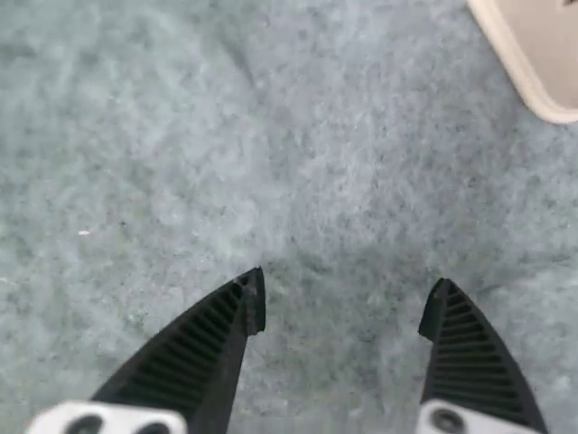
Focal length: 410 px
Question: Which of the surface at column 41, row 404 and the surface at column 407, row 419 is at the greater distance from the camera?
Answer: The surface at column 407, row 419

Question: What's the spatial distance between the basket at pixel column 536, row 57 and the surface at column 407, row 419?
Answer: Roughly 14 centimeters

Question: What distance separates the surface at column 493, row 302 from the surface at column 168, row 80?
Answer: Roughly 14 centimeters

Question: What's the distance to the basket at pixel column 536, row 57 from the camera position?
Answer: Roughly 15 centimeters

